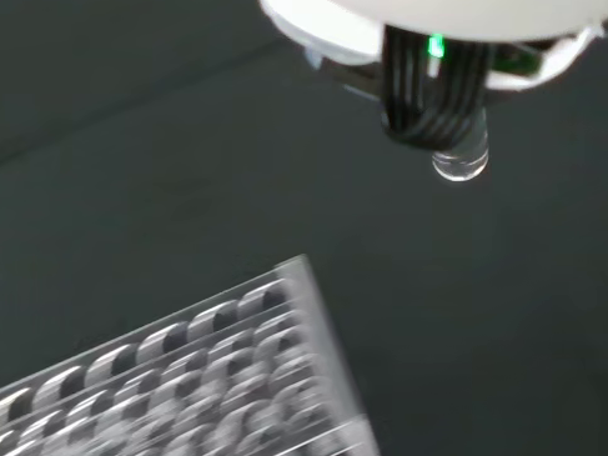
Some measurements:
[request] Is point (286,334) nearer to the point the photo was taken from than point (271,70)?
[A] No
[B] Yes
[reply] B
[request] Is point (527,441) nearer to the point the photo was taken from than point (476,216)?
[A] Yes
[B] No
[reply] A
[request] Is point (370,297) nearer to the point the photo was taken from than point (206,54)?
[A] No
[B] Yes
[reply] B
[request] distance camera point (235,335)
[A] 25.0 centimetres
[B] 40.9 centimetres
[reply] B
